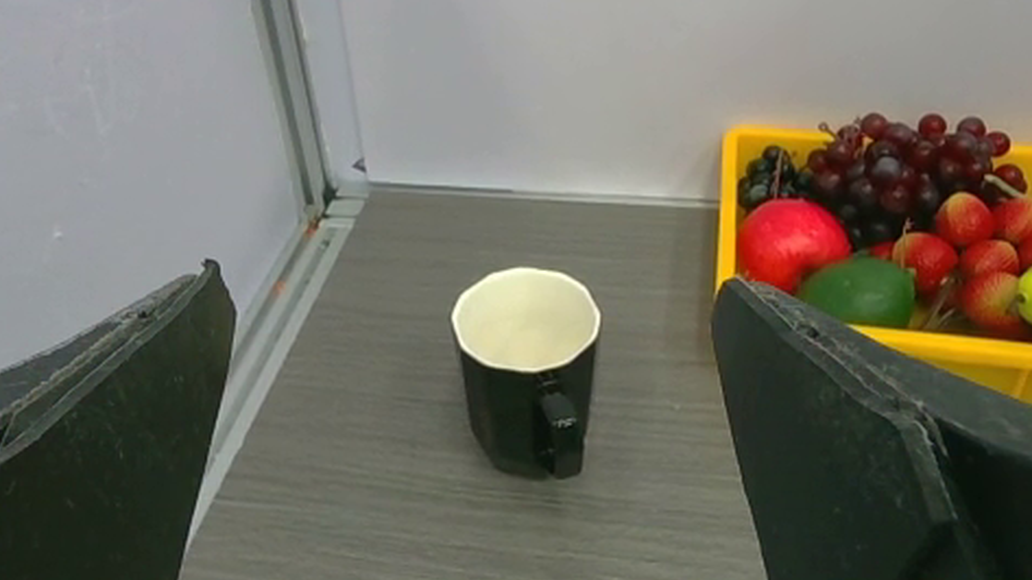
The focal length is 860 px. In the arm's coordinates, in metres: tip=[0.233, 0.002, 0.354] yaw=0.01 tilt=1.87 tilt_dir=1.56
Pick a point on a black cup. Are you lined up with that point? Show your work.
Black cup: at (526, 325)
Where the gripper would land, going straight down: below the picture
Offset right in the picture ≈ 0.010 m
Offset up in the picture ≈ 0.277 m
Picture right, in the arm's axes = (cos(yaw), sin(yaw)) = (cos(0.01), sin(0.01)) = (1.000, 0.010)
Picture up, in the arm's axes = (-sin(yaw), cos(yaw)) = (-0.010, 1.000)
Move = offset right · picture right + offset up · picture up = 0.010 · (1.000, 0.010) + 0.277 · (-0.010, 1.000) = (0.007, 0.277) m
New position = tip + move = (0.233, 0.002) + (0.007, 0.277) = (0.240, 0.279) m
Length of the move = √(0.007² + 0.277²) = 0.277 m
Lined up (within 0.02 m)? 0.277 ≥ 0.02, so no
